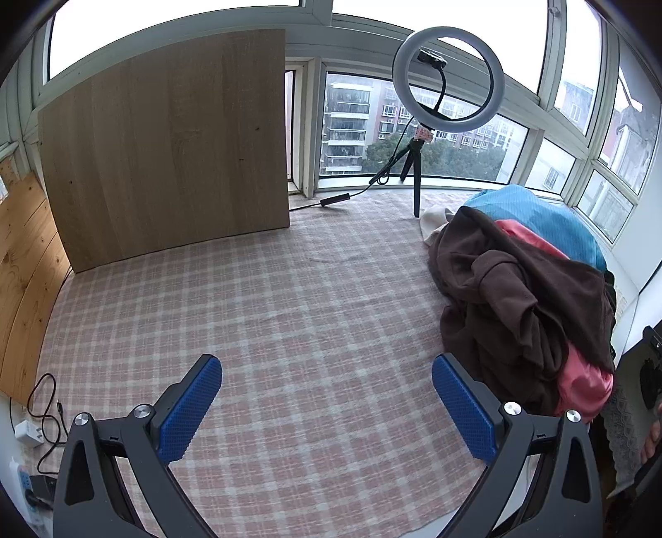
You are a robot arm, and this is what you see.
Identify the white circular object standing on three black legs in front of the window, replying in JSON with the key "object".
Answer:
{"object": "ring light"}
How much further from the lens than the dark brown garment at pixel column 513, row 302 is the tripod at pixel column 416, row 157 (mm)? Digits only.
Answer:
313
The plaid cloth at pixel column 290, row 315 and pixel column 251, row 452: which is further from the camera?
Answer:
plaid cloth at pixel column 290, row 315
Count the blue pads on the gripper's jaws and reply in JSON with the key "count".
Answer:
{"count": 2}
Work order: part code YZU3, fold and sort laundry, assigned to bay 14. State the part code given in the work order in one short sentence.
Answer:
The part code is YZU3.
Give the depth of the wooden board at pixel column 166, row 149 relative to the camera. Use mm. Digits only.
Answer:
339
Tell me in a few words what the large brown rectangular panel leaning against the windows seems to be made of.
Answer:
Wood or wood-look board
